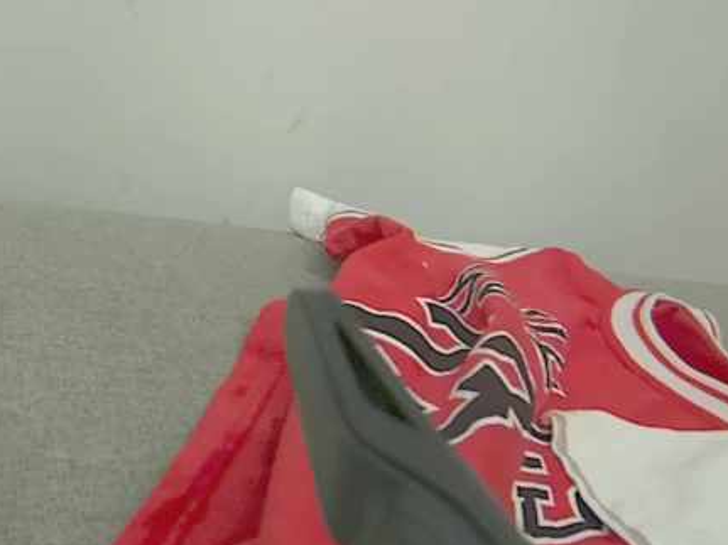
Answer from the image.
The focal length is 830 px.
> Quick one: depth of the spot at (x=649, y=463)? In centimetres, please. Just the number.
33.6
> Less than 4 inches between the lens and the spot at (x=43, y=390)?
No
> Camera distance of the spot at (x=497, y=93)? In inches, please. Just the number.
27.9
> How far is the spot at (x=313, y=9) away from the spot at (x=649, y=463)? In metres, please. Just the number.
0.395
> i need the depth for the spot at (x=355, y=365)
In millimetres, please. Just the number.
95
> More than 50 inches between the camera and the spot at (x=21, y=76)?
No
